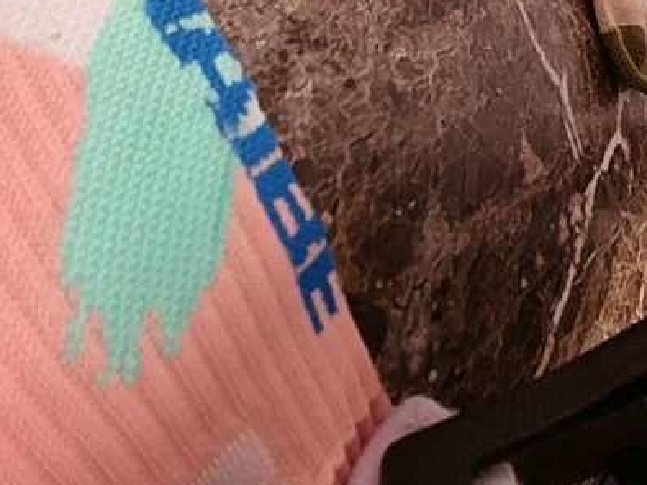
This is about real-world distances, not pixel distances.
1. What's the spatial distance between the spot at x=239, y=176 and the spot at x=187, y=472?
Roughly 1.7 inches
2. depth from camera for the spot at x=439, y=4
Roughly 5.3 inches
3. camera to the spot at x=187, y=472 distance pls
Roughly 2.9 inches
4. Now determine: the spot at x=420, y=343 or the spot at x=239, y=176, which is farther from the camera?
The spot at x=420, y=343
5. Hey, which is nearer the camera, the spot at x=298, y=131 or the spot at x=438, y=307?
The spot at x=298, y=131
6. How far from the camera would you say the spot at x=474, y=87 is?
Roughly 5.6 inches
